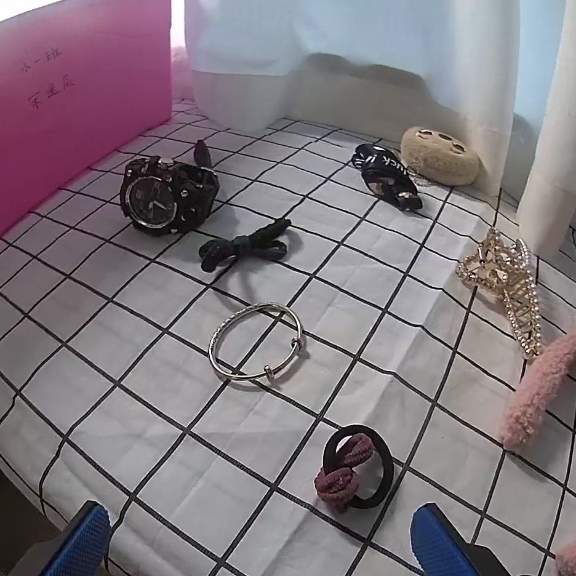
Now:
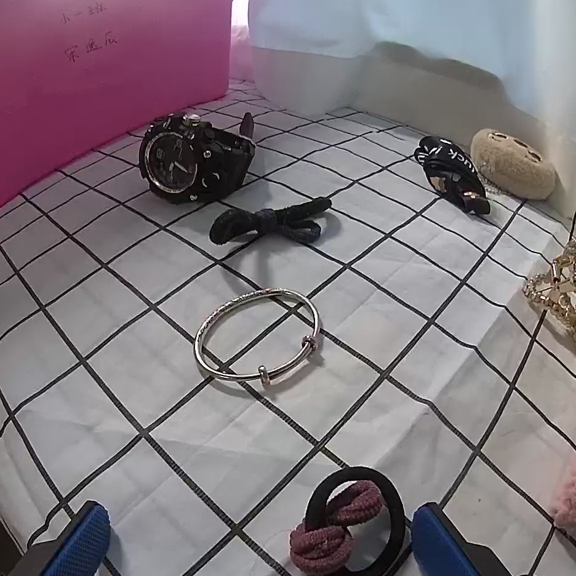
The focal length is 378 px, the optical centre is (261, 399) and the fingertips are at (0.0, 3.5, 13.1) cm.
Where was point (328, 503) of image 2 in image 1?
[336, 453]
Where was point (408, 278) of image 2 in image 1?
[362, 278]
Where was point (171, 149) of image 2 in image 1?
[149, 190]
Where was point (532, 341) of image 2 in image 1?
[468, 312]
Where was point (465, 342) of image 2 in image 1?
[413, 323]
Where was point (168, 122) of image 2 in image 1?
[146, 167]
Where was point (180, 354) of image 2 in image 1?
[198, 366]
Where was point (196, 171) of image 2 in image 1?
[176, 208]
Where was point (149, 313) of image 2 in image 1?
[164, 336]
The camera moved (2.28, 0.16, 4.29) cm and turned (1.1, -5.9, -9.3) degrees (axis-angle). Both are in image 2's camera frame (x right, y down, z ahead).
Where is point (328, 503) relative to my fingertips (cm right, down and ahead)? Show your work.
Same point in image 1: (336, 453)
Lens distortion: small
Corrected for the turn = (336, 453) rotated by (-1.1, 5.9, 9.3) degrees = (367, 477)
Disparity in x = 367 - 328 = 39 px
Pixels from centre = 367 - 261 = 106 px
Depth = (focal length · move right - pixels from centre · move ahead) / disparity = (378 · 2.28 - 106 · 4.29) / 39 = (861.84 - 454.74) / 39 = 407.1 / 39 = 10.4 cm
Right of the camera = (x - centre x) · depth / focal length = (328 - 261) · 10.4 / 378 = 1.8 cm
Down from the camera = (y - centre y) · depth / focal length = (503 - 399) · 10.4 / 378 = 2.9 cm
Offset = (right, down, depth) - fingertips = (1.8, 2.9, 10.4) - (0.0, 3.5, 13.1) = (1.8, -0.6, -2.7) cm
Between the fingers? maybe
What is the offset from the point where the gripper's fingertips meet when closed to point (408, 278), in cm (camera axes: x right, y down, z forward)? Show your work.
Same point in image 1: (362, 278)
Lens distortion: too large to triangulate
Depth ≈ 16.4 cm
Right of the camera ≈ 7.0 cm
Down from the camera ≈ -5.7 cm
Offset = (right, down, depth) - fingertips = (7.0, -5.7, 16.4) - (0.0, 3.5, 13.1) = (7.0, -9.2, 3.3) cm
Between the fingers? no
